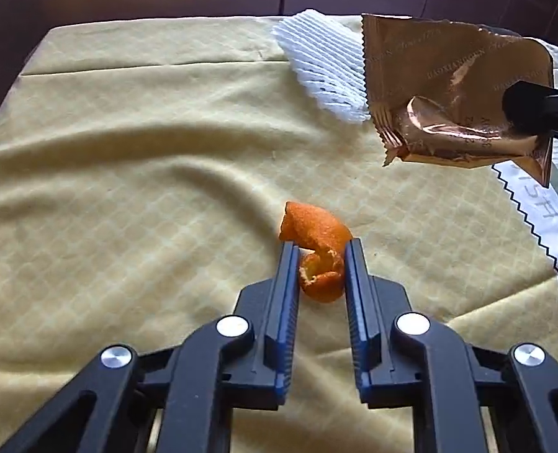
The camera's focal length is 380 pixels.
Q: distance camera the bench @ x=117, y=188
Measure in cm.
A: about 19.7 centimetres
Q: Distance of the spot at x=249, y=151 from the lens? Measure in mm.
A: about 222 millimetres
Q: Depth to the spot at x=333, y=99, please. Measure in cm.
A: about 24.1 centimetres
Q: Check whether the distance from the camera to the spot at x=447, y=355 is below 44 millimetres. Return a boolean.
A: false
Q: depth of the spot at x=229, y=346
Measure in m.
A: about 0.081 metres
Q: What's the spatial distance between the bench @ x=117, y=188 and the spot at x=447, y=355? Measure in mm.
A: about 182 millimetres
